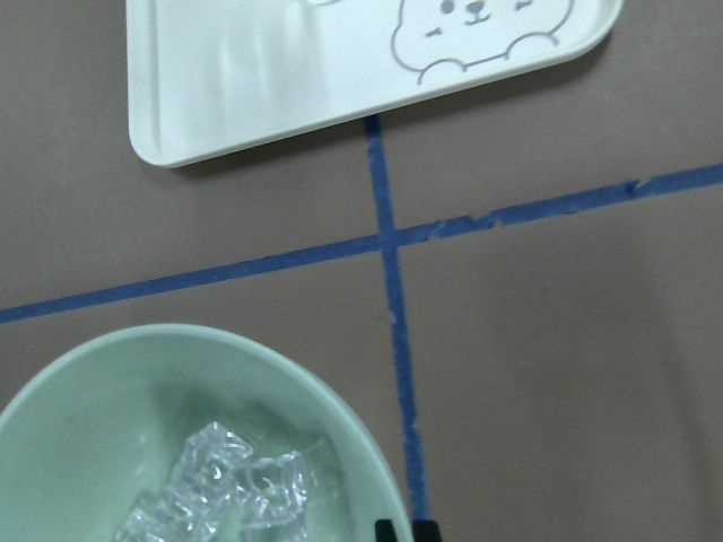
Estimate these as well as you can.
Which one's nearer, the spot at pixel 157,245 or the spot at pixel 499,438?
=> It's the spot at pixel 499,438.
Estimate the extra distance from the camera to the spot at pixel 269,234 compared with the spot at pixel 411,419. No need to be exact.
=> Just about 43 millimetres.
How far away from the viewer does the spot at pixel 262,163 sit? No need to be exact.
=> Roughly 338 millimetres from the viewpoint.
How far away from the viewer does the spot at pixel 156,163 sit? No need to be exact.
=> Looks like 348 millimetres.
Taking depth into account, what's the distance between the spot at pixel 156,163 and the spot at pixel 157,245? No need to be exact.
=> 55 millimetres or so.
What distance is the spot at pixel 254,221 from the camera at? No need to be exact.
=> Roughly 333 millimetres from the viewpoint.
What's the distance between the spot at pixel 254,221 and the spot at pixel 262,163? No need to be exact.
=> 39 millimetres or so.
